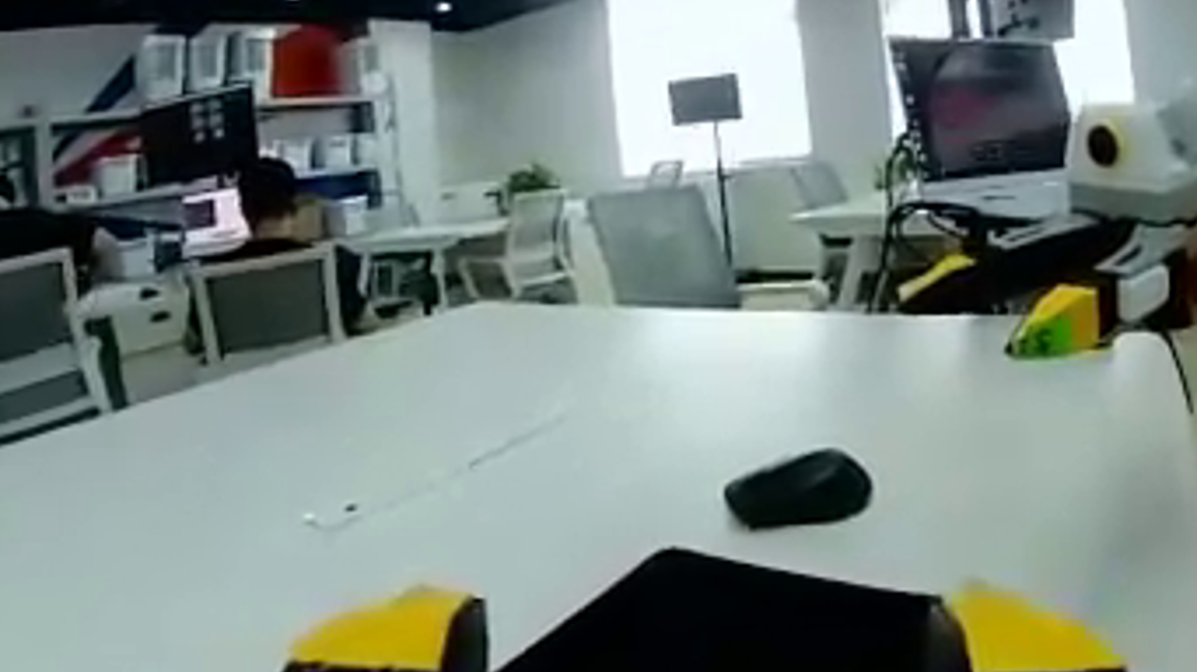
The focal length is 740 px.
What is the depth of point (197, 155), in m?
2.392
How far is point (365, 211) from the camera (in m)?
5.039
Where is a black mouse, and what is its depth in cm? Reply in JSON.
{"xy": [796, 488], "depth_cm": 45.0}
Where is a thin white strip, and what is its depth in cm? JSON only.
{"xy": [432, 474], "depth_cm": 57.2}
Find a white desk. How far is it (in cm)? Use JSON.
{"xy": [134, 558], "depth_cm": 39.3}
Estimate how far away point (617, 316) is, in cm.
115.2
